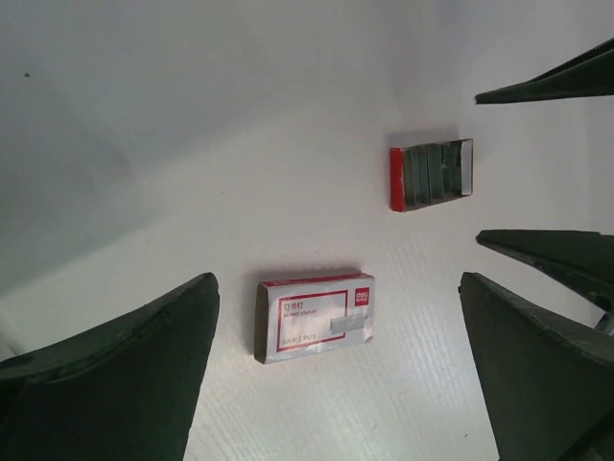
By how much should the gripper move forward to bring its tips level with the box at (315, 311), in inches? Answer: Approximately 0.9 in.
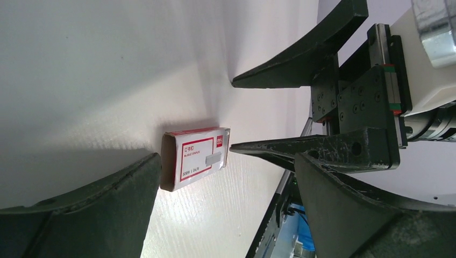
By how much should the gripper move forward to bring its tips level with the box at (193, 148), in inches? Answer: Approximately 0.7 in.
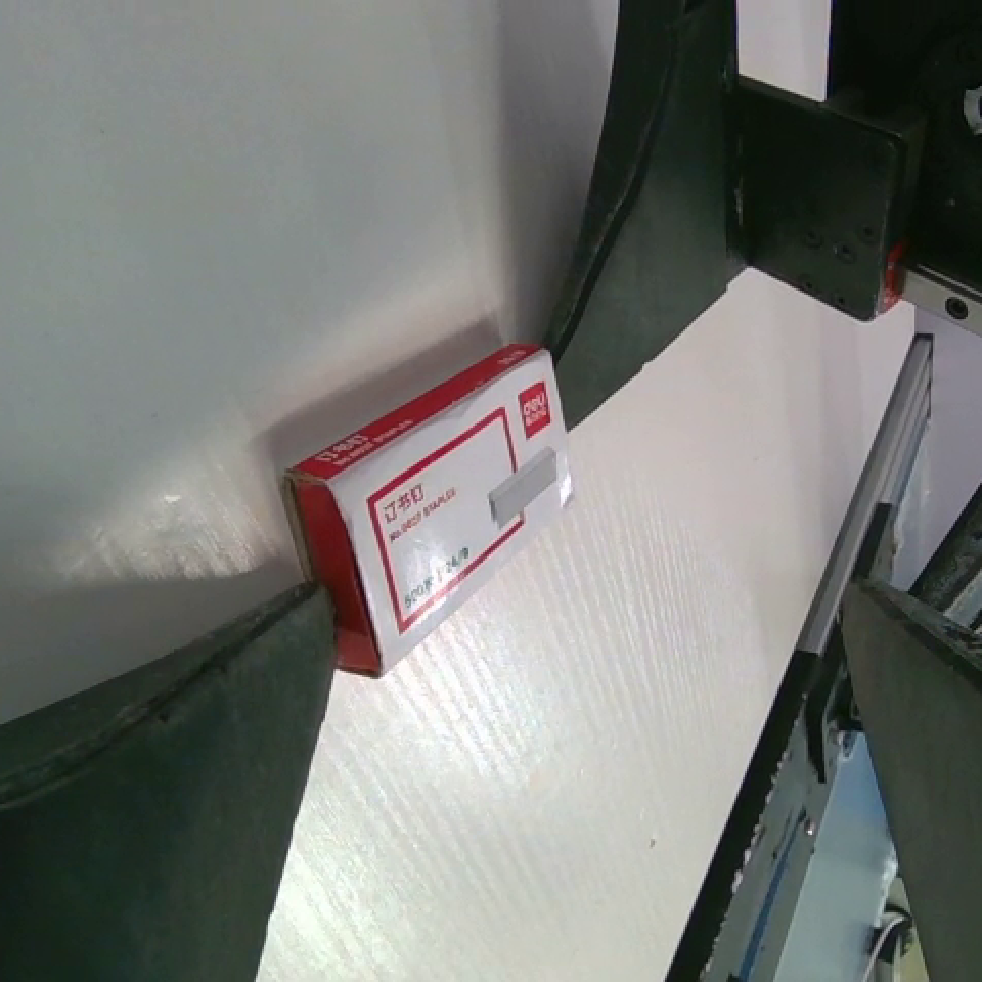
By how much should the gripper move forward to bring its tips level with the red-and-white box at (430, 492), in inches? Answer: Approximately 0.8 in.
